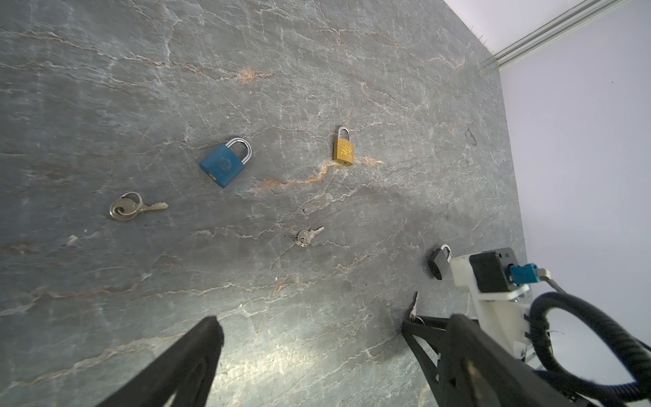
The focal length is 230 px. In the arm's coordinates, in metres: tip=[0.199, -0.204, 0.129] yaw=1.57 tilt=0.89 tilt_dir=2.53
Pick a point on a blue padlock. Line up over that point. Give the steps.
Blue padlock: at (222, 166)
Where the gripper would land: (243, 295)
Gap right in the image ≈ -0.026 m
Gap up in the image ≈ 0.095 m
Image right, in the arm's axes = (cos(yaw), sin(yaw)) = (cos(1.57), sin(1.57)) = (0.001, 1.000)
Image up, in the arm's axes = (-sin(yaw), cos(yaw)) = (-1.000, 0.001)
Move = gap right × image right + gap up × image up = -0.026 × (0.001, 1.000) + 0.095 × (-1.000, 0.001) = (-0.095, -0.026) m
New position = tip + move = (0.199, -0.204) + (-0.095, -0.026) = (0.104, -0.230) m
Distance to move = √((-0.095)² + (-0.026)²) = 0.098 m
Lined up before moving (within 0.02 m)? 0.098 ≥ 0.02, so no
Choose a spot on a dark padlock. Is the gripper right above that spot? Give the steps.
Dark padlock: at (441, 256)
Where the gripper would land: (243, 295)
Gap right in the image ≈ 0.277 m
Gap up in the image ≈ 0.027 m
Image right, in the arm's axes = (cos(yaw), sin(yaw)) = (cos(1.57), sin(1.57)) = (0.001, 1.000)
Image up, in the arm's axes = (-sin(yaw), cos(yaw)) = (-1.000, 0.001)
Move = gap right × image right + gap up × image up = 0.277 × (0.001, 1.000) + 0.027 × (-1.000, 0.001) = (-0.027, 0.277) m
New position = tip + move = (0.199, -0.204) + (-0.027, 0.277) = (0.172, 0.073) m
Distance to move = √((-0.027)² + 0.277²) = 0.278 m
Lined up (within 0.02 m)? 0.278 ≥ 0.02, so no
